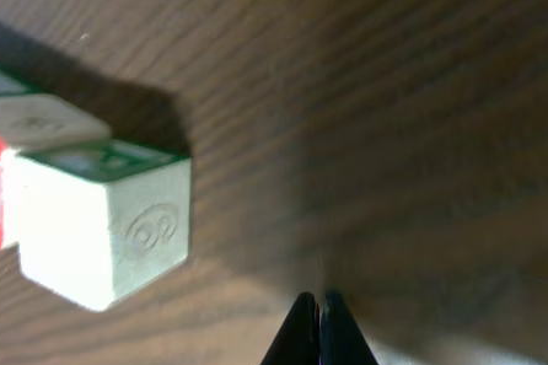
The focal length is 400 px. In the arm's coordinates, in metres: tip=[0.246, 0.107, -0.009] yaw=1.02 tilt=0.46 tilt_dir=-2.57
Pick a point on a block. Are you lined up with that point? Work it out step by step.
Block: pixel (103, 188)
Spot straight below the gripper: (322, 311)
Gap right in the picture ≈ -0.038 m
Gap up in the picture ≈ 0.035 m
Picture right, in the arm's axes = (cos(yaw), sin(yaw)) = (cos(1.02), sin(1.02)) = (0.523, 0.852)
Picture up, in the arm's axes = (-sin(yaw), cos(yaw)) = (-0.852, 0.523)
Move = gap right * picture right + gap up * picture up = -0.038 * (0.523, 0.852) + 0.035 * (-0.852, 0.523) = (-0.050, -0.014) m
Goal = tip + move = (0.246, 0.107) + (-0.050, -0.014) = (0.196, 0.093) m
Distance to move = sqrt((-0.050)^2 + (-0.014)^2) = 0.052 m
Lined up (within 0.02 m)? 0.052 >= 0.02, so no
